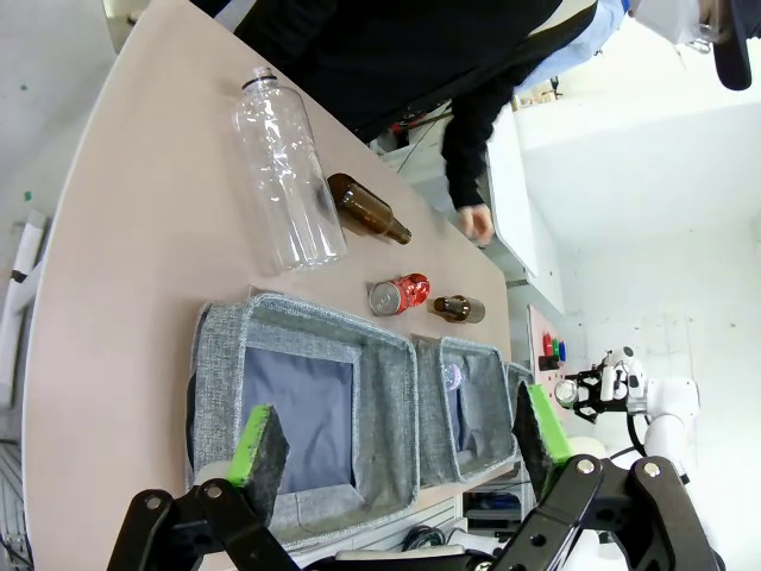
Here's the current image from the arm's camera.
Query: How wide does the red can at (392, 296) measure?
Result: 45 mm, roughly.
